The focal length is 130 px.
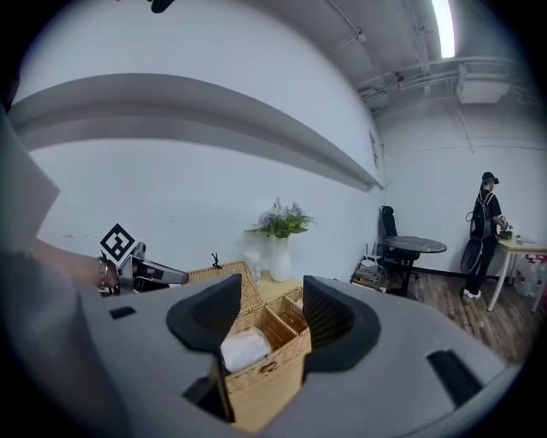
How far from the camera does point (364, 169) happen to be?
1092 mm

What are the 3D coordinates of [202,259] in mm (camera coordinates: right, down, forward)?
(-279, 172, 454)

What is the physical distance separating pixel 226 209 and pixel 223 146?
26.4cm

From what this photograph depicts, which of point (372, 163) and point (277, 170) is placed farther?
point (372, 163)

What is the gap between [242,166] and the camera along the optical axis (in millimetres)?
539

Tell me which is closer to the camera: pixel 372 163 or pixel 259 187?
pixel 259 187

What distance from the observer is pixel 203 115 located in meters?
0.42

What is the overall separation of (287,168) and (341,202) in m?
0.69

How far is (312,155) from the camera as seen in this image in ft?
2.70

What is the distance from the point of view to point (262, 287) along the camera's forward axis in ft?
1.59

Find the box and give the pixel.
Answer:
[265,376]

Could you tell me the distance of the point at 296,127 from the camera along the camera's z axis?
566 mm

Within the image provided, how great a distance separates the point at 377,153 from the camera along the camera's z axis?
1.63 m

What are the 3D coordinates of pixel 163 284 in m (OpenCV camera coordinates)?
(-0.219, 0.136, 0.191)

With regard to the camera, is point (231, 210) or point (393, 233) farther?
point (393, 233)

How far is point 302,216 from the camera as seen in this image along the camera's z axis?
0.46 meters

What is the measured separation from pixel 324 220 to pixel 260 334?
843mm

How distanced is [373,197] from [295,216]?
1.97 metres
